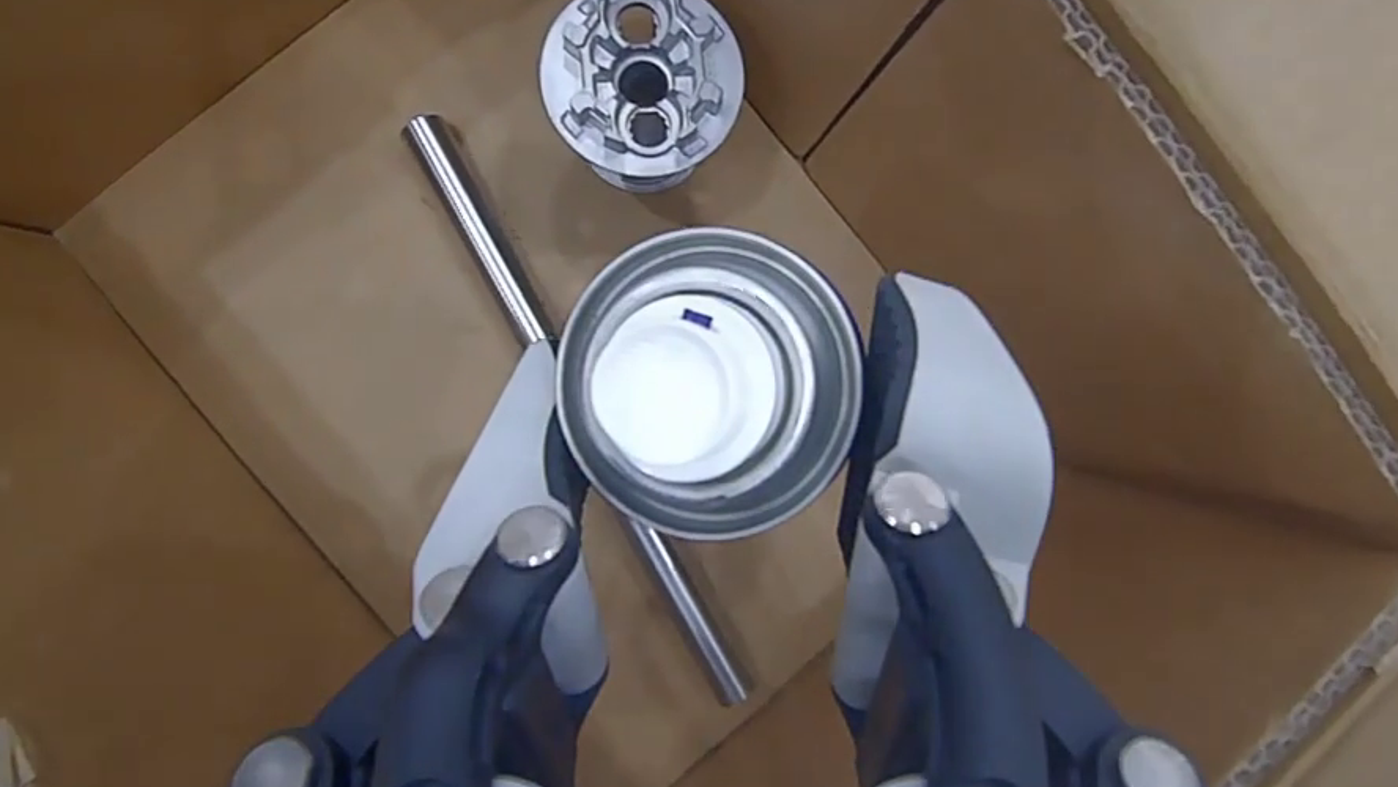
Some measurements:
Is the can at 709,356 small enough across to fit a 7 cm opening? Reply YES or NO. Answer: YES.
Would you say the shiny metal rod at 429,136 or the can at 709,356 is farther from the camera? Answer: The shiny metal rod is the farther one.
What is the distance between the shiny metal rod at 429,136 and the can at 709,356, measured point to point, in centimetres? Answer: Straight line: 20.1 cm.
